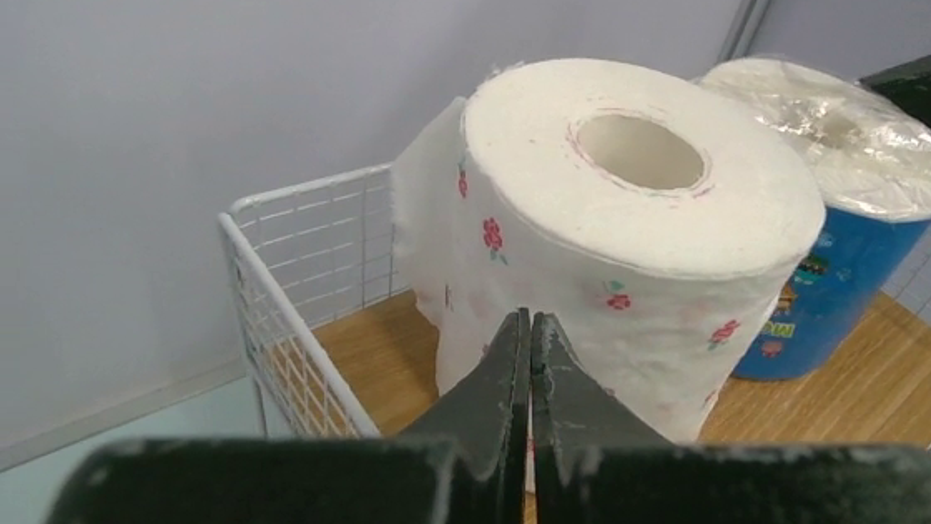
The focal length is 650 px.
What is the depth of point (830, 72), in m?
0.82
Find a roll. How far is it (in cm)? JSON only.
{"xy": [881, 167], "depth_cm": 24.7}
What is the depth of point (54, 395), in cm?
59.3
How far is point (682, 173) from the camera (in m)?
0.20
